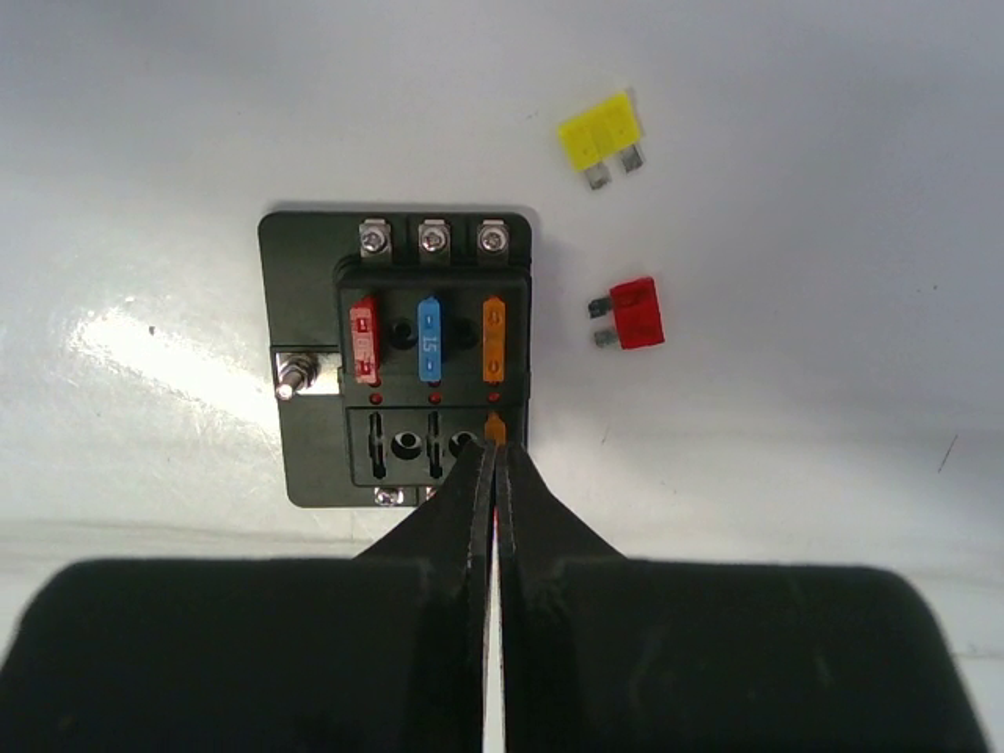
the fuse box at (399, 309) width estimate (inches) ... 2.8
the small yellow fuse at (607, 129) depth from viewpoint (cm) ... 15.5
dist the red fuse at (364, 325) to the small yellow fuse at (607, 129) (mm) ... 78
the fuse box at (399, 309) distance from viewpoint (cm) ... 15.1
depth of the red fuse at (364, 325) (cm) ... 14.2
